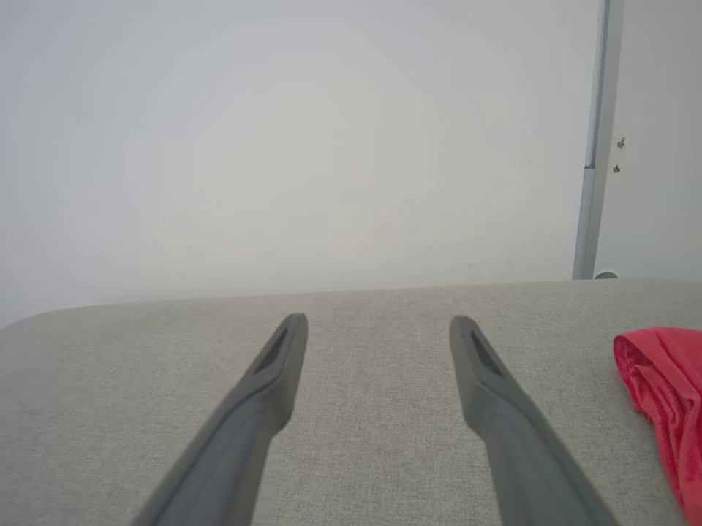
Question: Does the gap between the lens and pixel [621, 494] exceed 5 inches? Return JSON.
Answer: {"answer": true}

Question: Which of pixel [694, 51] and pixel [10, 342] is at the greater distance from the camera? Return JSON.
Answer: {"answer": "pixel [10, 342]"}

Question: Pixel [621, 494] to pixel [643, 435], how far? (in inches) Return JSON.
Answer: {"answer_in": 2.0}

